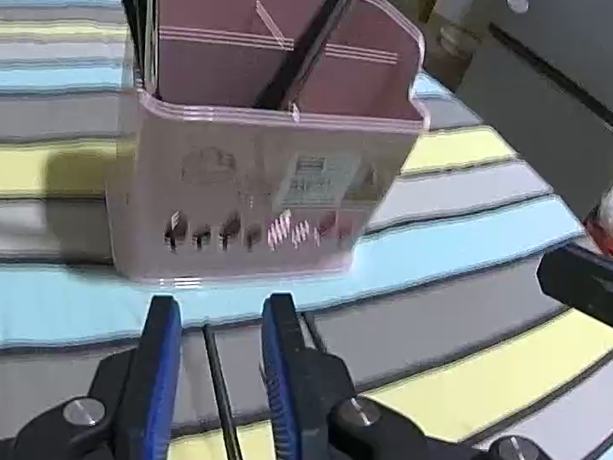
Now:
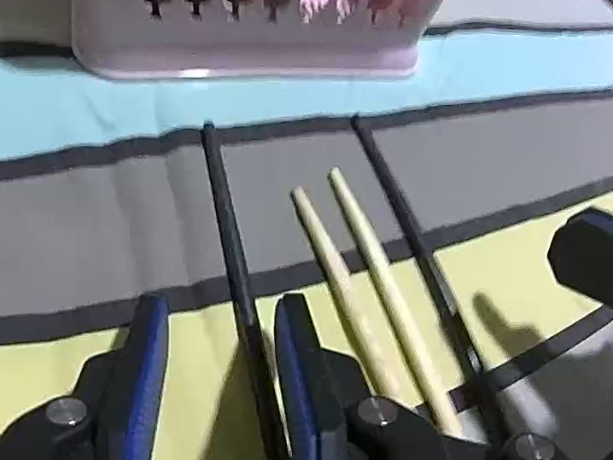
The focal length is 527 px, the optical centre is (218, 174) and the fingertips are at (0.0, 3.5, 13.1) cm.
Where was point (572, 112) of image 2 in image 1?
[478, 285]
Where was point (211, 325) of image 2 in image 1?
[211, 447]
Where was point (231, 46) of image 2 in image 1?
[222, 263]
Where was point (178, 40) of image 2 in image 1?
[187, 261]
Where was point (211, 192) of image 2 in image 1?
[209, 365]
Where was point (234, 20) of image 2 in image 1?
[224, 249]
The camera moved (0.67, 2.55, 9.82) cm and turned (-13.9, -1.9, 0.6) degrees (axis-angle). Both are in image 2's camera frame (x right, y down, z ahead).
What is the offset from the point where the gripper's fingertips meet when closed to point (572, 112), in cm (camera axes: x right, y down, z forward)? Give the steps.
Same point in image 1: (478, 285)
Lens distortion: too large to triangulate
Depth ≈ 22.2 cm
Right of the camera ≈ 18.0 cm
Down from the camera ≈ -3.2 cm
Offset = (right, down, depth) − fingertips = (18.0, -3.2, 22.2) − (0.0, 3.5, 13.1) = (18.0, -6.7, 9.1) cm
Between the fingers? no
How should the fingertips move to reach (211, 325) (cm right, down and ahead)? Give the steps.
Same point in image 1: (211, 447)
Lens distortion: too large to triangulate
Depth ≈ 13.5 cm
Right of the camera = (x − centre x) × depth / focal length = (211 − 218) × 13.5 / 527 = -0.2 cm
Down from the camera = (y − centre y) × depth / focal length = (325 − 174) × 13.5 / 527 = 3.9 cm
Offset = (right, down, depth) − fingertips = (-0.2, 3.9, 13.5) − (0.0, 3.5, 13.1) = (-0.2, 0.4, 0.4) cm
Between the fingers? yes
